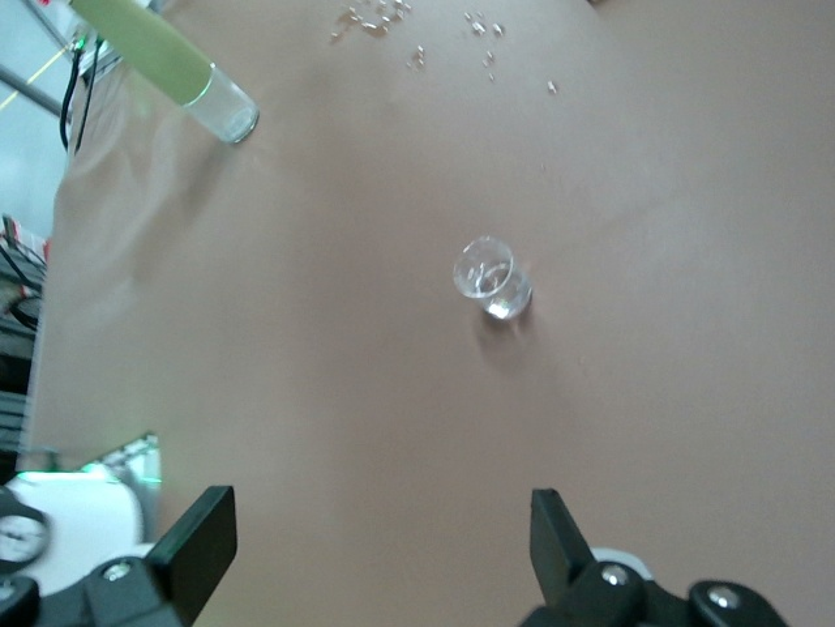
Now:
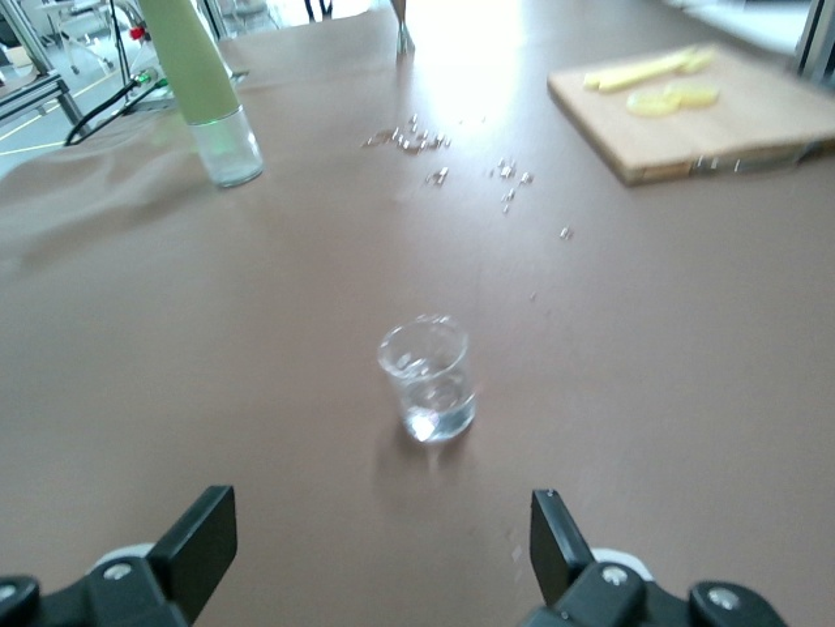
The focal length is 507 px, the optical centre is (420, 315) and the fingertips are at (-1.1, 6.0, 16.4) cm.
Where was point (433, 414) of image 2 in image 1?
[505, 302]
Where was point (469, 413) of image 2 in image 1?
[527, 288]
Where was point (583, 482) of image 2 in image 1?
[626, 311]
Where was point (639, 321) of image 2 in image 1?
[634, 159]
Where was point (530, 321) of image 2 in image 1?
[547, 190]
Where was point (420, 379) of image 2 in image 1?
[493, 294]
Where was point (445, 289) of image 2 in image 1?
[470, 183]
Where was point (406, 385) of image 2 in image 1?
[484, 300]
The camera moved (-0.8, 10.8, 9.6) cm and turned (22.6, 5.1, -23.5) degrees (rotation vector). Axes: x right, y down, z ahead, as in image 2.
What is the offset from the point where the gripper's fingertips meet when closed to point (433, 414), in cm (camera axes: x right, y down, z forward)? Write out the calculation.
Match in image 1: (505, 302)
Lens distortion: small
With the camera's turn undone = (505, 302) rotated by (-22.6, -5.1, 23.5) degrees = (420, 534)
Parallax in y = 534 - 414 = 120 px
Pixels from centre = 534 - 315 = 219 px
Depth = (focal length * move down - pixels from centre * move ahead) / parallax = (507 * 10.8 - 219 * 9.6) / 120 = (5475.6 - 2102.4) / 120 = 3373.2 / 120 = 28.1 cm
Right of the camera = (x - centre x) * depth / focal length = (433 - 420) * 28.1 / 507 = 0.7 cm
Down from the camera = (y - centre y) * depth / focal length = (414 - 315) * 28.1 / 507 = 5.5 cm
From the fingertips = (right, down, depth) - fingertips = (0.7, 5.5, 28.1) - (-1.1, 6.0, 16.4) = (1.8, -0.5, 11.7) cm
Between the fingers? no
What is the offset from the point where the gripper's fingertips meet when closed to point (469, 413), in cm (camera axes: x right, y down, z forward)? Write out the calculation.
Match in image 1: (527, 288)
Lens distortion: small
With the camera's turn undone = (527, 288) rotated by (-22.6, -5.1, 23.5) degrees = (447, 528)
Parallax in y = 528 - 413 = 115 px
Pixels from centre = 528 - 315 = 213 px
Depth = (focal length * move down - pixels from centre * move ahead) / parallax = (507 * 10.8 - 213 * 9.6) / 115 = (5475.6 - 2044.8) / 115 = 3430.8 / 115 = 29.8 cm
Right of the camera = (x - centre x) * depth / focal length = (469 - 420) * 29.8 / 507 = 2.9 cm
Down from the camera = (y - centre y) * depth / focal length = (413 - 315) * 29.8 / 507 = 5.8 cm
From the fingertips = (right, down, depth) - fingertips = (2.9, 5.8, 29.8) - (-1.1, 6.0, 16.4) = (4.0, -0.2, 13.4) cm
Between the fingers? no
